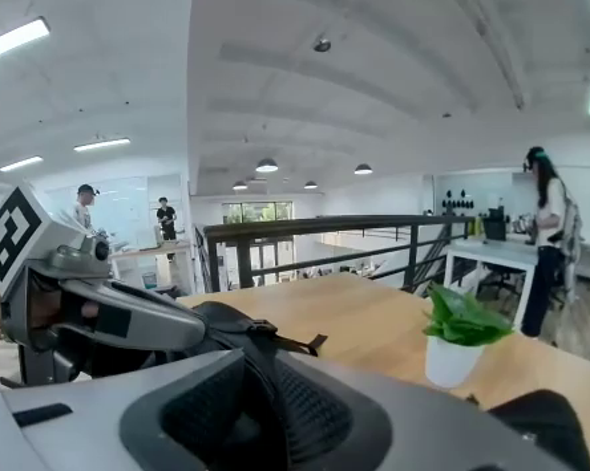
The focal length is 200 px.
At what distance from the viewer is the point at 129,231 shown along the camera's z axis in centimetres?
400.8

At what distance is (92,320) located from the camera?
0.260 feet

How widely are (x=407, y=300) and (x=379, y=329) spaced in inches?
9.12

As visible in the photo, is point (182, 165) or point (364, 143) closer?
point (182, 165)

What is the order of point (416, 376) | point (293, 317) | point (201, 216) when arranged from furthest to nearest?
point (201, 216) → point (293, 317) → point (416, 376)

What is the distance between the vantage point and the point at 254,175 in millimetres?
6626

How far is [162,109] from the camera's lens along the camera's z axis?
3.351 m

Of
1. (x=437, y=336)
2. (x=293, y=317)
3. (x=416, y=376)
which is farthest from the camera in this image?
(x=293, y=317)

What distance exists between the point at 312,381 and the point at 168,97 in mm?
4775

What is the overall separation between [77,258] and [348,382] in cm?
19.3

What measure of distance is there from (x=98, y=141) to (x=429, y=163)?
8.629m

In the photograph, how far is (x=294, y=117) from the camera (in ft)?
15.490

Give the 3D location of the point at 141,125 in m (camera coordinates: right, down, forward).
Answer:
(-3.467, -2.730, 3.595)

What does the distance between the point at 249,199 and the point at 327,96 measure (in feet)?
13.456

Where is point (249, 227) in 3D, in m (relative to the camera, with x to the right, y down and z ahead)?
(-0.206, -0.038, 0.889)

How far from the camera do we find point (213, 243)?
0.820m

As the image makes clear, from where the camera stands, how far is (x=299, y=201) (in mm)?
7300

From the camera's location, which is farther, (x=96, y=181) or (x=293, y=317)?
(x=96, y=181)

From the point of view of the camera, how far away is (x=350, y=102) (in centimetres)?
425.6

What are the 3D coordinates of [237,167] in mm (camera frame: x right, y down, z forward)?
(-1866, -2294, 6359)

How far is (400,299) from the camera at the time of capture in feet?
2.093

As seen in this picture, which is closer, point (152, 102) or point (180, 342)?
point (180, 342)

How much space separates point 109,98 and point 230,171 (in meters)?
4.125
